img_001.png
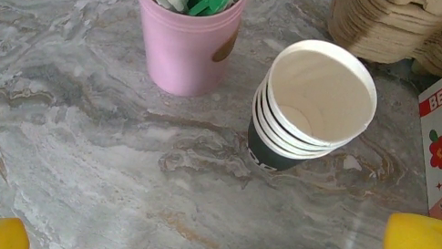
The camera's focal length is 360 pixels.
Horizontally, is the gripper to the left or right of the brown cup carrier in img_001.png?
Left
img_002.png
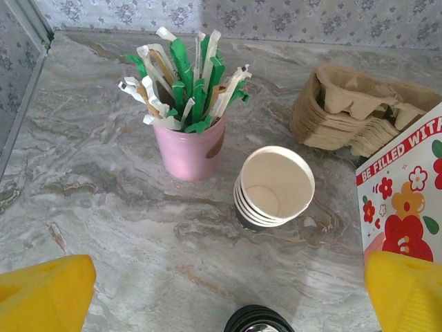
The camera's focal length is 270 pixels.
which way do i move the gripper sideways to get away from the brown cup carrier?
Left
